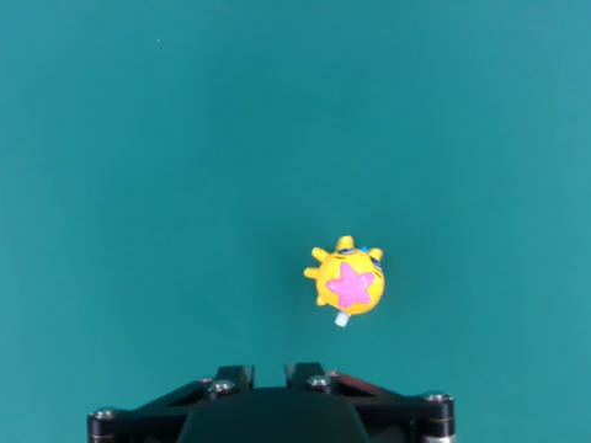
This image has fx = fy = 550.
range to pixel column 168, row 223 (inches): 17.2
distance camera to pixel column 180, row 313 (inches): 17.3
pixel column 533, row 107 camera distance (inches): 17.1
